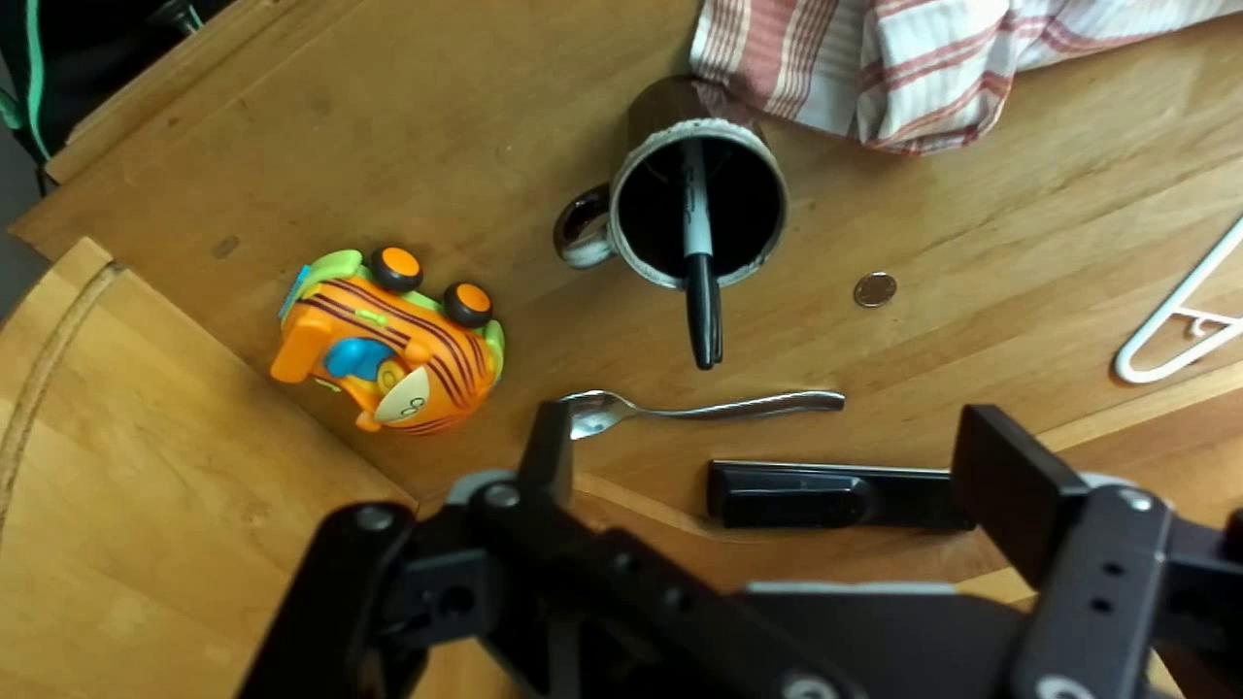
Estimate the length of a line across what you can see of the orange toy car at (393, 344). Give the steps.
Actual size ~ 11.5 cm
Endpoints: (291, 293), (489, 392)
Size in pixels = sqrt((489 - 291)**2 + (392 - 293)**2) = 221 px
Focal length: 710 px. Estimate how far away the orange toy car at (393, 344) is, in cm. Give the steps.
Distance from the camera = focal length * actual size / size in pixels = 710 * 11.5 / 221 = 36.9 cm
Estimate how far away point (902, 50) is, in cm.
29.5
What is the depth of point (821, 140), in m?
0.365
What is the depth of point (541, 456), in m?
0.131
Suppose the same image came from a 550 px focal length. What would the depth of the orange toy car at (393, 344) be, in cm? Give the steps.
Distance from the camera = focal length * actual size / size in pixels = 550 * 11.5 / 221 = 28.6 cm
